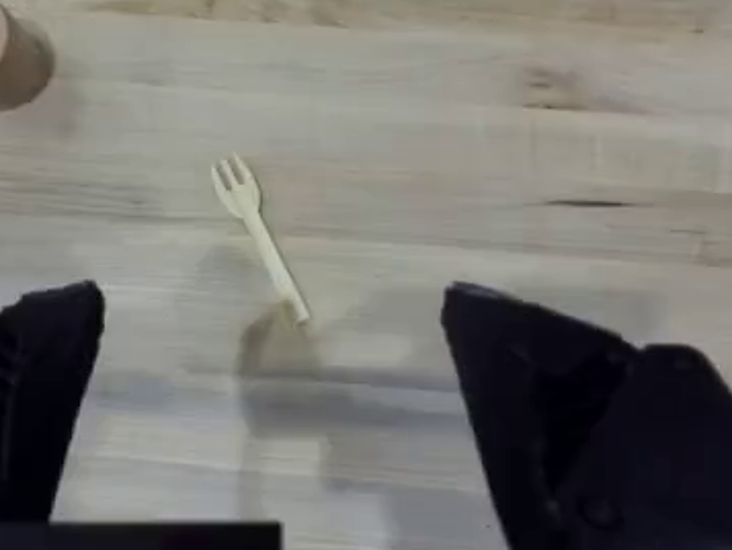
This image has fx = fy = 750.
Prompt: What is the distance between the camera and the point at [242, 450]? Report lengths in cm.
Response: 45.6

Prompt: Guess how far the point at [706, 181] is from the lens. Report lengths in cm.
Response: 48.8

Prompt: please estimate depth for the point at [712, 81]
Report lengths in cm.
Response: 49.2

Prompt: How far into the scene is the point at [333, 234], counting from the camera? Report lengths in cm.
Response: 46.8

